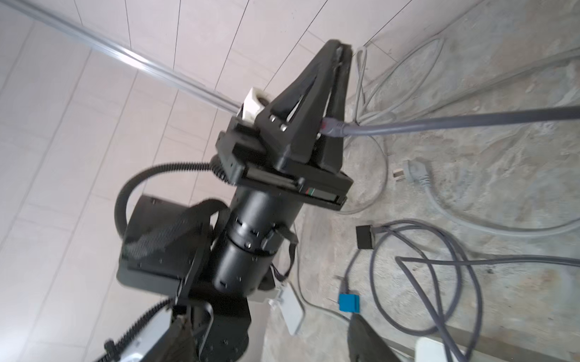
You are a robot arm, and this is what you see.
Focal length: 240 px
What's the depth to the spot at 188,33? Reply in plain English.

Roughly 575 millimeters.

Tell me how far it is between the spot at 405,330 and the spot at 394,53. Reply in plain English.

Estimated: 497 millimeters.

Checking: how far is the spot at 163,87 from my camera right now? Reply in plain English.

705 millimeters, roughly.

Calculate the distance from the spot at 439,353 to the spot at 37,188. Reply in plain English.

approx 854 millimeters

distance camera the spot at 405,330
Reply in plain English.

350 millimeters, roughly.

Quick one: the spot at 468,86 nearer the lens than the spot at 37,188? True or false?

true

